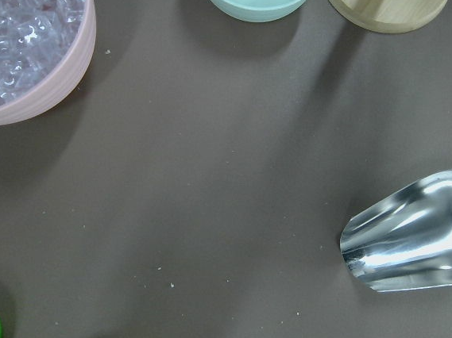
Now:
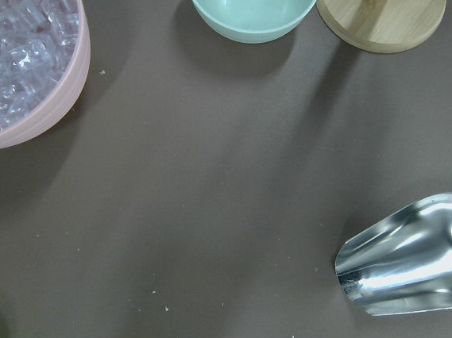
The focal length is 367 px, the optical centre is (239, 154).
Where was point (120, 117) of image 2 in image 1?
[125, 96]
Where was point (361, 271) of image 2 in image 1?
[365, 249]
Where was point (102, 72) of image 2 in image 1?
[108, 52]
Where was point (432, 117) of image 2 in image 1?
[438, 96]
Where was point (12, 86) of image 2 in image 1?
[18, 63]
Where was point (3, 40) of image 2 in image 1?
[9, 18]
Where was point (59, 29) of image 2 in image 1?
[65, 6]
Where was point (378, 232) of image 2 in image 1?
[382, 210]
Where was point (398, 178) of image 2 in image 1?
[403, 157]
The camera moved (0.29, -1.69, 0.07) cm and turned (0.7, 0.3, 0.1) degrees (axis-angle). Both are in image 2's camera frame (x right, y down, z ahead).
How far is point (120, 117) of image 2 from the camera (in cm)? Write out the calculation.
In image 1: (125, 96)
Lens distortion: small
With the camera's turn undone = (125, 96) rotated by (-0.7, -0.3, -0.1) degrees = (123, 101)
Shift in y = 101 - 117 = -16 px
Pixels from centre = 101 - 154 = -53 px
Depth = (focal length * move down - pixels from centre * move ahead) / shift = (367 * (-1.69) - (-53) * 0.07) / (-16) = (-620.23 - (-3.71)) / (-16) = -616.52 / (-16) = 38.5 cm
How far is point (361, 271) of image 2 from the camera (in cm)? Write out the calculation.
In image 1: (365, 249)
Lens distortion: small
With the camera's turn undone = (365, 249) rotated by (-0.7, -0.3, -0.1) degrees = (363, 253)
Shift in y = 253 - 271 = -18 px
Pixels from centre = 253 - 154 = 99 px
Depth = (focal length * move down - pixels from centre * move ahead) / shift = (367 * (-1.69) - 99 * 0.07) / (-18) = (-620.23 - 6.93) / (-18) = -627.16 / (-18) = 34.8 cm
